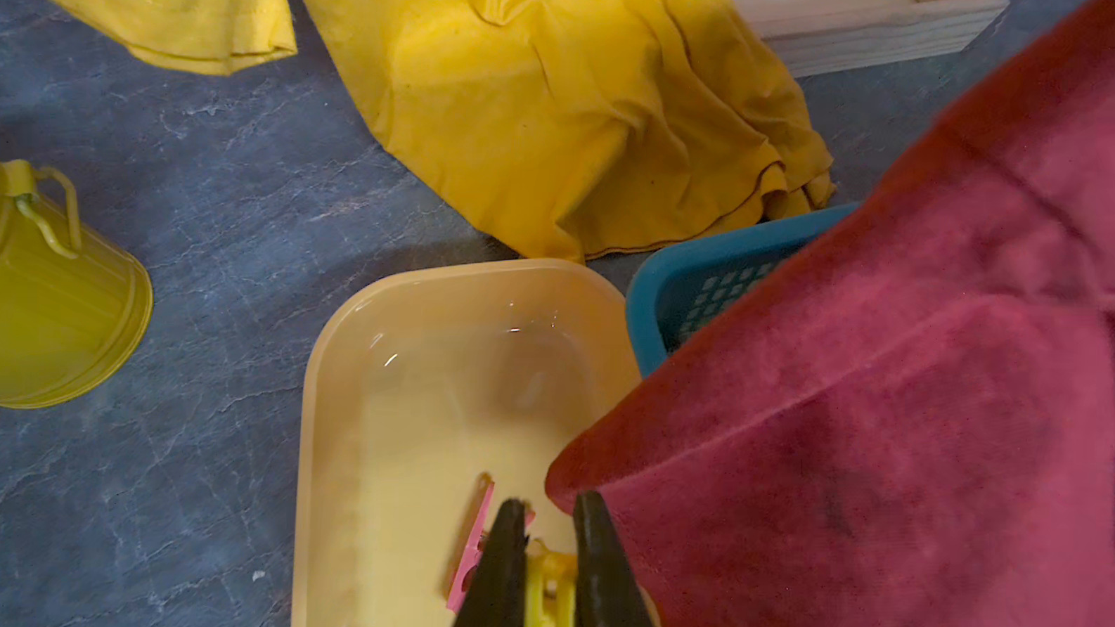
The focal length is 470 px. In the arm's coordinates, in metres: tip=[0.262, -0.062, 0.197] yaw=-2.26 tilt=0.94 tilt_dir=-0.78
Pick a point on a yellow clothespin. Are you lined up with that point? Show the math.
Yellow clothespin: at (550, 595)
Where the gripper would land, going straight down: (510, 510)
Gap right in the picture ≈ -0.002 m
Gap up in the picture ≈ -0.010 m
Picture right, in the arm's axes = (cos(yaw), sin(yaw)) = (cos(-2.26), sin(-2.26)) = (-0.636, -0.772)
Picture up, in the arm's axes = (-sin(yaw), cos(yaw)) = (0.772, -0.636)
Move = gap right × picture right + gap up × picture up = -0.002 × (-0.636, -0.772) + (-0.010) × (0.772, -0.636) = (-0.006, 0.008) m
New position = tip + move = (0.262, -0.062) + (-0.006, 0.008) = (0.256, -0.054) m
Length of the move = √((-0.006)² + 0.008²) = 0.010 m
Lined up (within 0.02 m)? 0.010 < 0.02, so yes
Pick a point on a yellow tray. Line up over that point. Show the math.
Yellow tray: at (349, 417)
Where the gripper would land, going straight down: (510, 510)
Gap right in the picture ≈ -0.087 m
Gap up in the picture ≈ 0.041 m
Picture right, in the arm's axes = (cos(yaw), sin(yaw)) = (cos(-2.26), sin(-2.26)) = (-0.636, -0.772)
Picture up, in the arm's axes = (-sin(yaw), cos(yaw)) = (0.772, -0.636)
Move = gap right × picture right + gap up × picture up = -0.087 × (-0.636, -0.772) + 0.041 × (0.772, -0.636) = (0.087, 0.041) m
New position = tip + move = (0.262, -0.062) + (0.087, 0.041) = (0.349, -0.021) m
Length of the move = √(0.087² + 0.041²) = 0.096 m
Lined up to begin with (within 0.02 m)? 0.096 ≥ 0.02, so no
